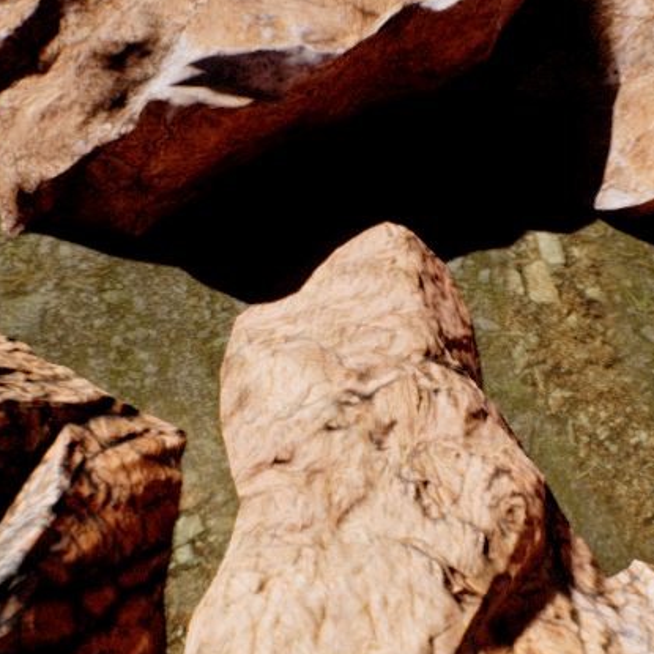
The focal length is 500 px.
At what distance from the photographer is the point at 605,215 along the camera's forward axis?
83.3 feet

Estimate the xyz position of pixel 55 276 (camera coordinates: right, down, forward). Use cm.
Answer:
(-1011, -191, 1973)

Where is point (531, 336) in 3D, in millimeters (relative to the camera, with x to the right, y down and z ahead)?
(8896, 414, 21216)

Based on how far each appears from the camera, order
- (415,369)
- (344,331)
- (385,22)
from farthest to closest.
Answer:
1. (385,22)
2. (344,331)
3. (415,369)

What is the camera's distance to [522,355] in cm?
2068

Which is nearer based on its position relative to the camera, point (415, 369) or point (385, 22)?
point (415, 369)

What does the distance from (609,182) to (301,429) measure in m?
21.8

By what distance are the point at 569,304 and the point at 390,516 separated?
553 inches

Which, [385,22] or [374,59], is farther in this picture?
[374,59]

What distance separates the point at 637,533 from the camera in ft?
55.7

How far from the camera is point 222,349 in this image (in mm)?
19163

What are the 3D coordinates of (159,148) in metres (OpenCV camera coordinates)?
(-5.91, -6.38, 18.40)

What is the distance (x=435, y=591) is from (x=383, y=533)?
6.27 feet

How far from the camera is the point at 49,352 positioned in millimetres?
18366

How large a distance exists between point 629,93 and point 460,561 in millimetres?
27008

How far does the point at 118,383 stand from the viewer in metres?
18.1

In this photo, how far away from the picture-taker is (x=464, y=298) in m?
21.8

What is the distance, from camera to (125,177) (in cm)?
1994

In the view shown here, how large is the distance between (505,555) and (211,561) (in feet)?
26.1

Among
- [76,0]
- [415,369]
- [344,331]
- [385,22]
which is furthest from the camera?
[76,0]

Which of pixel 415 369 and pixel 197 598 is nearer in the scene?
pixel 197 598

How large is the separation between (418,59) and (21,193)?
18229mm

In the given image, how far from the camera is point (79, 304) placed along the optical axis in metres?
19.3
